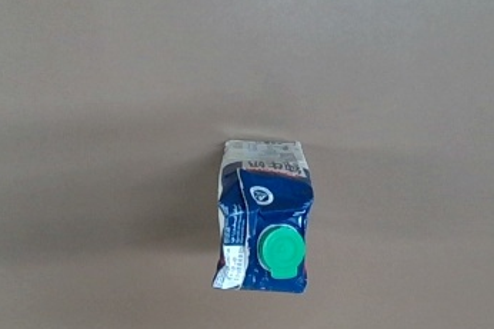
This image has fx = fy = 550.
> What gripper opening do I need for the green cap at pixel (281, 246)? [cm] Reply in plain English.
The real-world width of the green cap at pixel (281, 246) is close to 3.1 cm.
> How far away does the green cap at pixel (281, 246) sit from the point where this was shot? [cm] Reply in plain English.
The green cap at pixel (281, 246) is at a depth of 37.4 cm.
